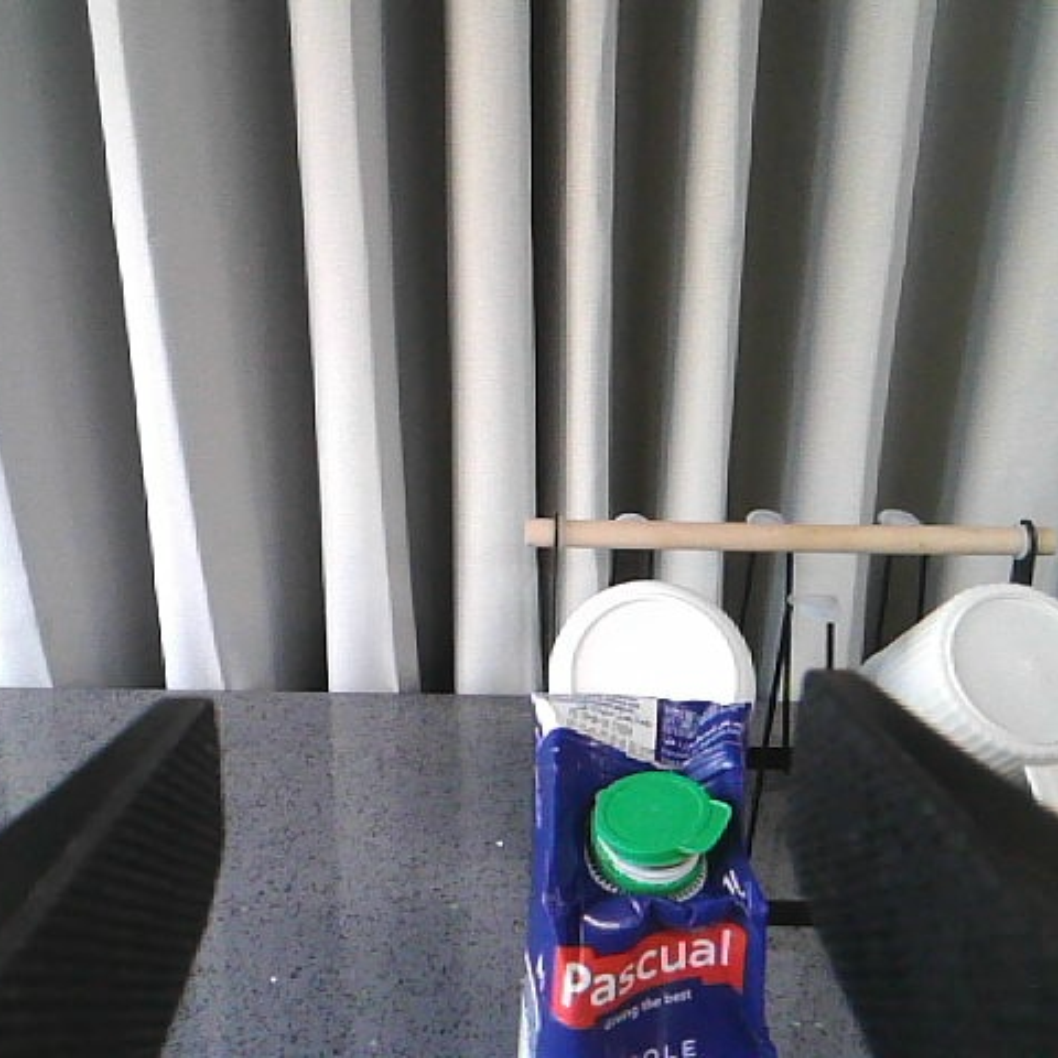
Input: Is it correct to say that the cup sits nearer to the camera than the green cap at (655, 821)?
Output: No
Input: To close the gap between the green cap at (655, 821) and the cup by moving only the green cap at (655, 821), which way should the arm slide it in the image, right or left?
Output: Right
Input: For the cup to be deleted by the crop, which half of the frame should be trimmed off, right or left?
Output: Right
Input: If you moved straight from the lens to each object at the same pace, which trip, to the cup or the green cap at (655, 821), would be slower?
Output: The cup
